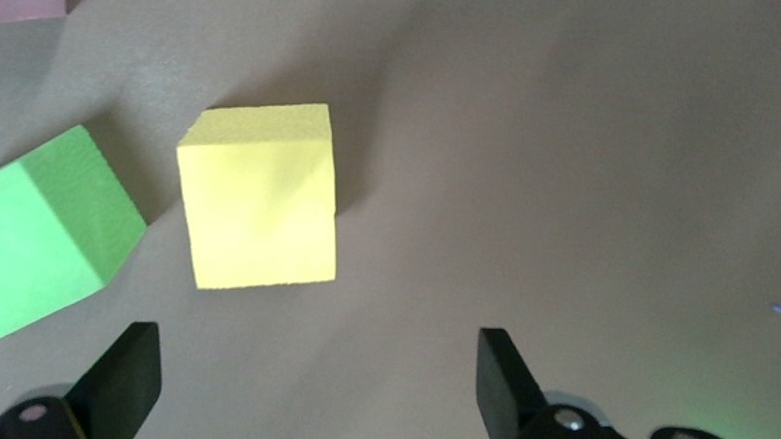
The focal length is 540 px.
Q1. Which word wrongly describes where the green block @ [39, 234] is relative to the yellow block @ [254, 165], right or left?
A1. right

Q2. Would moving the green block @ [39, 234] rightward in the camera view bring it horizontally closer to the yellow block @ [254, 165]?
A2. yes

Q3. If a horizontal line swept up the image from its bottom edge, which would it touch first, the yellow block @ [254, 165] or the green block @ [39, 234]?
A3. the green block

